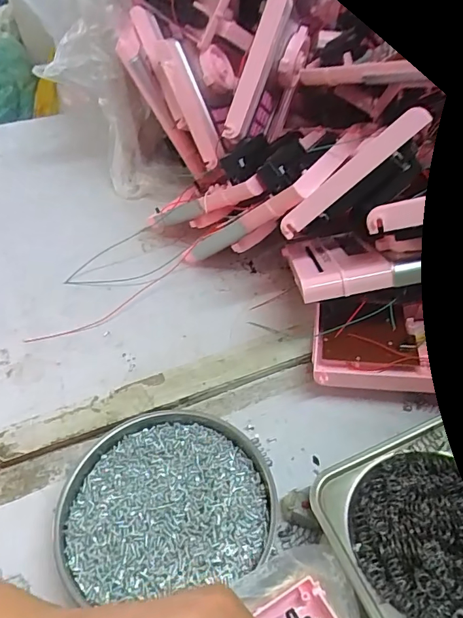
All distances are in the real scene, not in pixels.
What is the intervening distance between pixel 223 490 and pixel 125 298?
0.21 meters

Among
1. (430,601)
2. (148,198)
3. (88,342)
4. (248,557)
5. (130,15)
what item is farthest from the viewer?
(148,198)

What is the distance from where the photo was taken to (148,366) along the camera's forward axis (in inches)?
15.75

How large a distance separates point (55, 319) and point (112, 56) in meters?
0.27

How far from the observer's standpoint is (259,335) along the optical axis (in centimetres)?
42.3

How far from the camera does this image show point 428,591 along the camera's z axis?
25.8 cm

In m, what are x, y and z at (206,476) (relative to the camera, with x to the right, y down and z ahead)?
(-0.017, 0.115, 0.329)

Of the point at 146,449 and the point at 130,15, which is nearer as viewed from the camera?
the point at 146,449

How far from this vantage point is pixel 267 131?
520 mm

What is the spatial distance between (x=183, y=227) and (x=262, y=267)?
0.10m

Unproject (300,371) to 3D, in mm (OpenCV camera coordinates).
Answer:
(58, 53, 403)

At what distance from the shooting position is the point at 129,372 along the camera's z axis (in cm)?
39.7

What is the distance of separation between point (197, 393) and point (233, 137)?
239mm

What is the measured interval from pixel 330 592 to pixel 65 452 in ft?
0.69

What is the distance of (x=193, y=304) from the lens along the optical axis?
45.3cm

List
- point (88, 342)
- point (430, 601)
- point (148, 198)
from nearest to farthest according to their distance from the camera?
point (430, 601) < point (88, 342) < point (148, 198)

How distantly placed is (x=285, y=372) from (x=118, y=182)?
0.35 metres

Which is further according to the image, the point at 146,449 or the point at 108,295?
the point at 108,295

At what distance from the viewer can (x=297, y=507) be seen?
0.31m

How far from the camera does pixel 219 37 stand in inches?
20.16

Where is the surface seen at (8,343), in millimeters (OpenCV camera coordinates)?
(-197, 30, 423)

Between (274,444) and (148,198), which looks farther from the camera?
(148,198)

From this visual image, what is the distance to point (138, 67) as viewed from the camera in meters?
0.48
